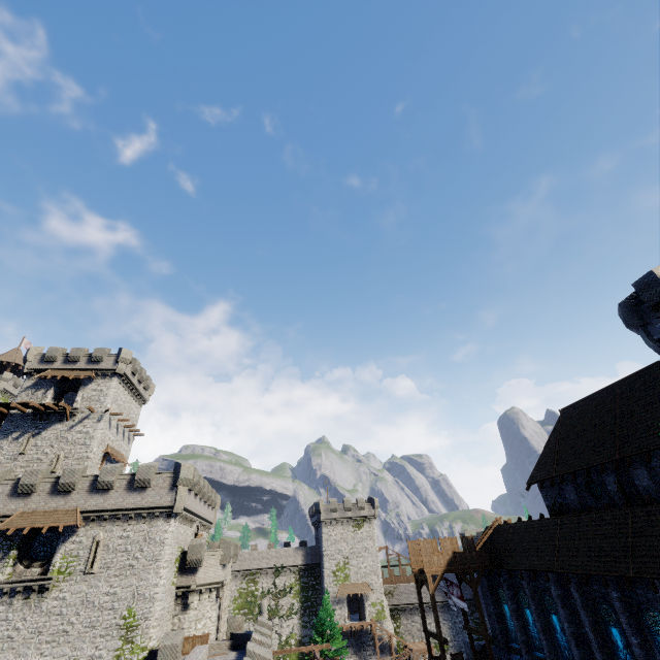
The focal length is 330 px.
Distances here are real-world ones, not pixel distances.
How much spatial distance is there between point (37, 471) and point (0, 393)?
184 ft

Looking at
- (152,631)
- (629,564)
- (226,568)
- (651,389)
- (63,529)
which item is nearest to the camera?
(629,564)

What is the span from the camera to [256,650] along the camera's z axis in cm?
1569

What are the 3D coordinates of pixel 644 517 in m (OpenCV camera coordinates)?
(18.05, 10.76, 18.97)

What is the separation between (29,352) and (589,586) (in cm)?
5719

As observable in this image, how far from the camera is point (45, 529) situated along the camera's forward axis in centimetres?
2606

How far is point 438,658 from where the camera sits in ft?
88.9

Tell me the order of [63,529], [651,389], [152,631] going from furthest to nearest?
1. [63,529]
2. [152,631]
3. [651,389]

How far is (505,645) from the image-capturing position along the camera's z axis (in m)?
28.0

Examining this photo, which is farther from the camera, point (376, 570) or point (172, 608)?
point (376, 570)

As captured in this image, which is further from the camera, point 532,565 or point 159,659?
point 532,565

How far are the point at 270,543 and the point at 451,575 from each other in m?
43.0

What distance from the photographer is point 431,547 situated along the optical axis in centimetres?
2869

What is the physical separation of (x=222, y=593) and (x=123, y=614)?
9.35 meters

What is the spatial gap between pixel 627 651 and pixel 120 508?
1421 inches

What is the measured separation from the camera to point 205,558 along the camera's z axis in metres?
31.3

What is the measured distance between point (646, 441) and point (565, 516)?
821cm

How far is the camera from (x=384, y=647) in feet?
164

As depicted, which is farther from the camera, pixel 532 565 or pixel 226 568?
pixel 226 568

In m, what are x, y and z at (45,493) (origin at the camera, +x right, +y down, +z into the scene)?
(-24.12, 13.88, 28.02)

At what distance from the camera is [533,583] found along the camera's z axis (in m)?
25.3

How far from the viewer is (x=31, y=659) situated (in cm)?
2295

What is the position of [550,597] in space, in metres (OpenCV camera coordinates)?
(15.95, 19.39, 23.91)
